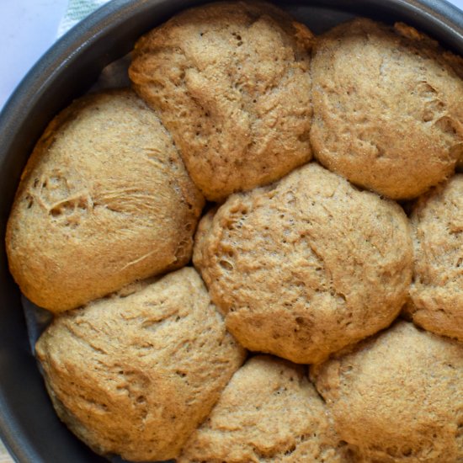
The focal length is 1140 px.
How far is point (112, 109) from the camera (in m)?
0.42
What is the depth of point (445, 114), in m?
0.41
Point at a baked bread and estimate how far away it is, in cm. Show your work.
Pixel: (100, 204)
Edges: (45, 307), (151, 110)
Span in pixels = sqrt((151 - 45)^2 + (307 - 110)^2) = 224 px
Physical span: about 8.2 cm
Depth = focal length * physical span / span in pixels = 1140 * 8.2 / 224 = 41.7 cm
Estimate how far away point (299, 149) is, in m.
0.42
